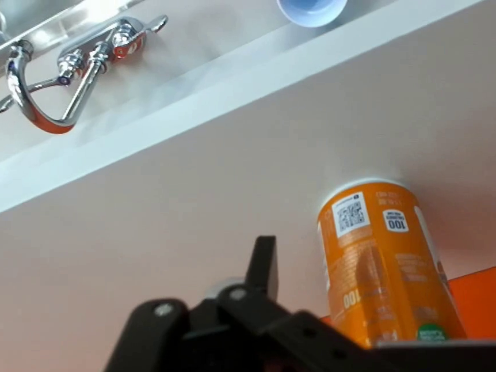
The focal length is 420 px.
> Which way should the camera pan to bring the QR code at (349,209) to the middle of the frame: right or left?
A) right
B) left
A
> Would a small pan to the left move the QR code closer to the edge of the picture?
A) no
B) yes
B
